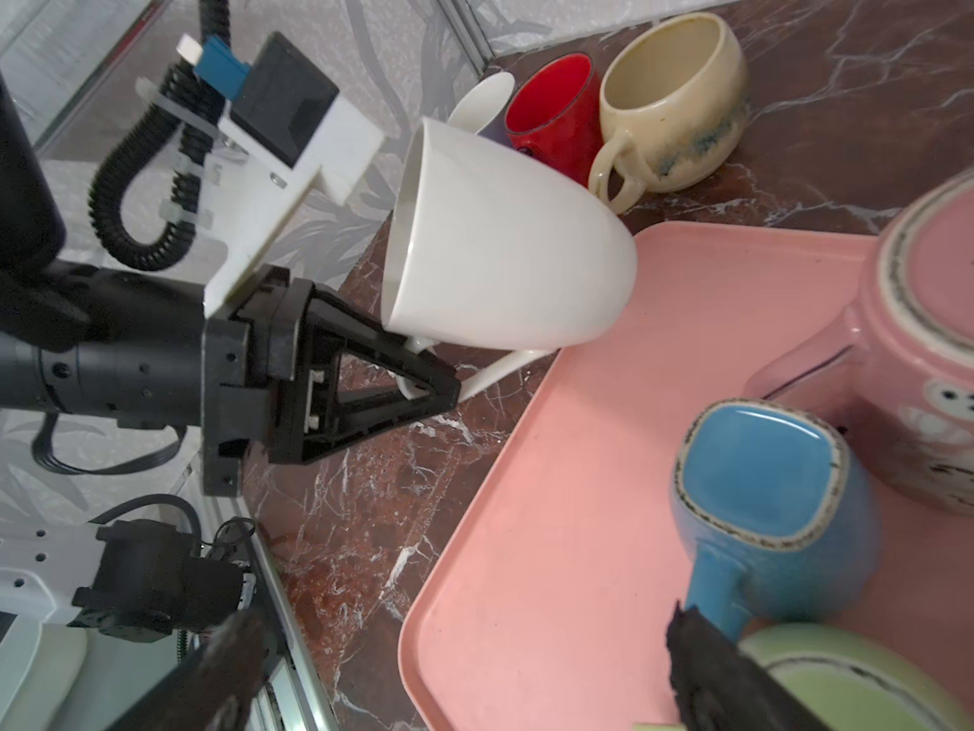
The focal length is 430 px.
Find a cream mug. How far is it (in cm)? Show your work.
Pixel: (698, 115)
Edges: (633, 41), (691, 184)
Span in the image = sqrt((691 - 633)^2 + (184 - 41)^2) = 154 px
Actual span ≈ 11.4 cm
Depth = focal length * actual span / span in the image = 430 * 11.4 / 154 = 31.8 cm
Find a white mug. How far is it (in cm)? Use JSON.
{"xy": [512, 258], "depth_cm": 16.6}
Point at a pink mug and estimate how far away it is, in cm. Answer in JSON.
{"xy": [943, 371], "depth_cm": 13.1}
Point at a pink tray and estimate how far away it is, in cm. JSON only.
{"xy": [533, 655], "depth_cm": 27.1}
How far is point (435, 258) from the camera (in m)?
0.16
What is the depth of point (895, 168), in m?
0.27
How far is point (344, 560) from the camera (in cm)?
40.7
